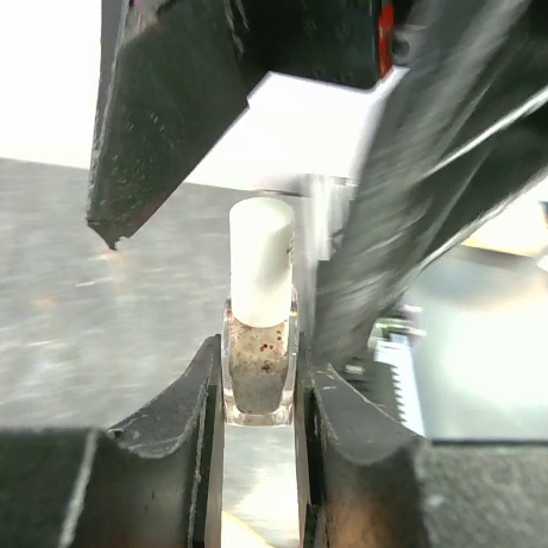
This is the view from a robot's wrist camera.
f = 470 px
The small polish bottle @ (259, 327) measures 2 centimetres across.
